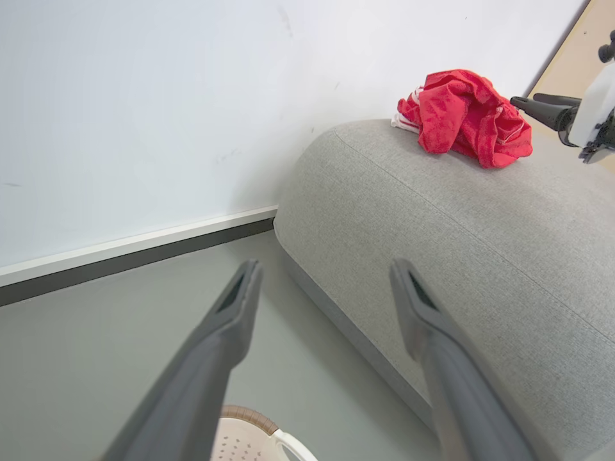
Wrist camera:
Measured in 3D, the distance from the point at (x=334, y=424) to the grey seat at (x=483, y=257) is 333 mm.
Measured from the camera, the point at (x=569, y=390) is 303 mm away.
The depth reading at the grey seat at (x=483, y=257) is 355 mm.
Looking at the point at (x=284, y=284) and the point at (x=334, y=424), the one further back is the point at (x=284, y=284).
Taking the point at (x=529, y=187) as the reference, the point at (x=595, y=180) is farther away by 127 mm.
